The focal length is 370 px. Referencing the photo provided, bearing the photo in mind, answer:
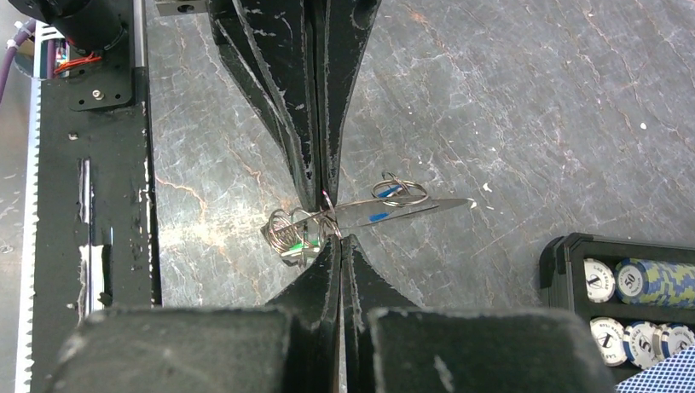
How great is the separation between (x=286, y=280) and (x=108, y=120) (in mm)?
271

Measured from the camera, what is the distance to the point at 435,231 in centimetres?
38.2

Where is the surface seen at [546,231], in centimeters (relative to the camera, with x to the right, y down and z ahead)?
(20.7, 3.6, 38.3)

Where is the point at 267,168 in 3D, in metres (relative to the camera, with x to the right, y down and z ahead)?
(-0.087, -0.030, 0.399)

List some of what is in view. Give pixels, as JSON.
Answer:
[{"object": "green tag", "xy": [299, 245]}]

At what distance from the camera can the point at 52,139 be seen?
0.401m

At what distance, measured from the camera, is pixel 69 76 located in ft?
1.367

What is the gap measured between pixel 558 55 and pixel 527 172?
6.37 inches

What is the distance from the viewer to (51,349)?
0.341 m

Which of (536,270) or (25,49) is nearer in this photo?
(536,270)

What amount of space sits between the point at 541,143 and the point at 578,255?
145mm

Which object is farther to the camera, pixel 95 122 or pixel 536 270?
pixel 95 122

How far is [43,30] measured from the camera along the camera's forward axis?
44.7 centimetres

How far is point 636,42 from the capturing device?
1.484ft

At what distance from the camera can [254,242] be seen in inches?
14.82

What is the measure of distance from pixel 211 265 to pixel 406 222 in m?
0.203

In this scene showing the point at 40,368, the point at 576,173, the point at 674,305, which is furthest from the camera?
the point at 576,173

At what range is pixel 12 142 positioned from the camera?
0.401 meters
